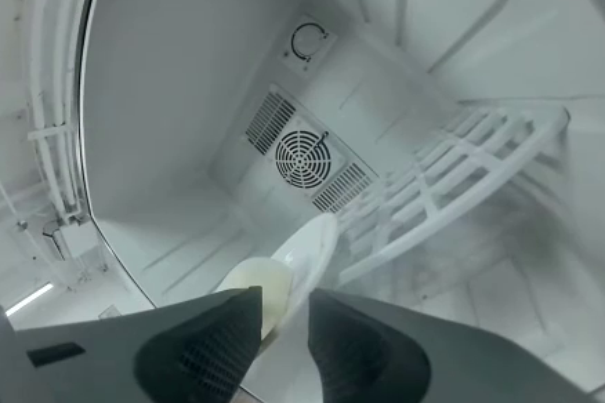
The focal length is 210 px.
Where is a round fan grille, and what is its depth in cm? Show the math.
Location: (301, 156)
Endpoints: (303, 130), (303, 189)
Span in pixels = 189 - 130 = 59 px
True span: about 8.1 cm
Distance = focal length * true span / span in pixels = 210 * 8.1 / 59 = 28.8 cm
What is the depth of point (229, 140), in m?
0.330
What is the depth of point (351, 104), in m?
0.228
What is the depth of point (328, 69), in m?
0.224
